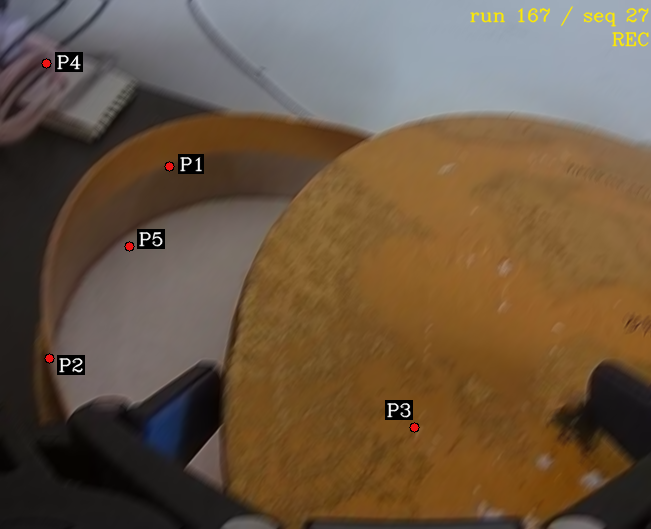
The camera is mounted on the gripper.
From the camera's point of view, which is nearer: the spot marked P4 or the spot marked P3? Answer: spot marked P3
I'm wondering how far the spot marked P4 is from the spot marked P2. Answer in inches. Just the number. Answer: 11.9
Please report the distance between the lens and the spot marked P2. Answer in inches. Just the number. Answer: 6.2
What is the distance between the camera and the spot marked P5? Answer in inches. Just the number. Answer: 12.2
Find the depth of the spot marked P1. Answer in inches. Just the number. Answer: 12.0
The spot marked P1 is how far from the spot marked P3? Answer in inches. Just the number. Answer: 9.0
